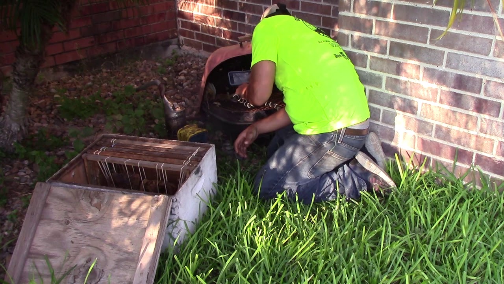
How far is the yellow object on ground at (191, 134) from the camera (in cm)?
323.6
